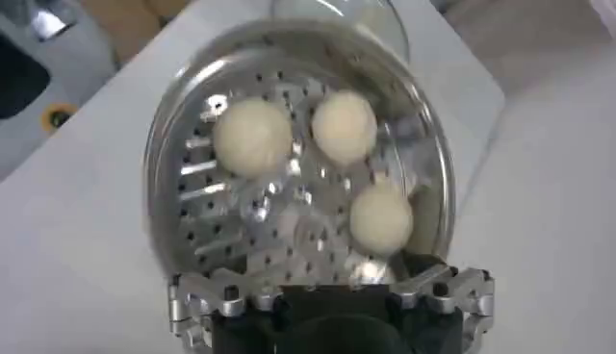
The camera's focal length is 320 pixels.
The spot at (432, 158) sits 35.2 centimetres from the camera.
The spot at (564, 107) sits 60.3 centimetres from the camera.
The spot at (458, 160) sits 64.8 centimetres from the camera.
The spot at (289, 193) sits 33.7 centimetres from the camera.
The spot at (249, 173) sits 29.9 centimetres from the camera.
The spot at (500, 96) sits 72.9 centimetres from the camera.
